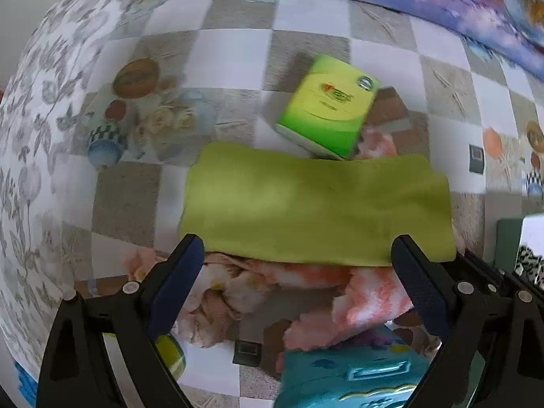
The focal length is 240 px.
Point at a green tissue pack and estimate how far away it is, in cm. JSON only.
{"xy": [329, 104], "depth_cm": 14.6}
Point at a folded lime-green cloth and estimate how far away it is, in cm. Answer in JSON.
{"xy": [317, 207], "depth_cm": 14.0}
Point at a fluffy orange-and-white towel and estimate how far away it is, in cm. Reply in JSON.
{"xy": [361, 298], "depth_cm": 10.5}
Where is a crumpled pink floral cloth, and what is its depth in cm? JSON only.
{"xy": [218, 294], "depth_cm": 12.5}
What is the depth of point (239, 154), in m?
0.151
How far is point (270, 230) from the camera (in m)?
0.135
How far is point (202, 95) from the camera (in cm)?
16.8
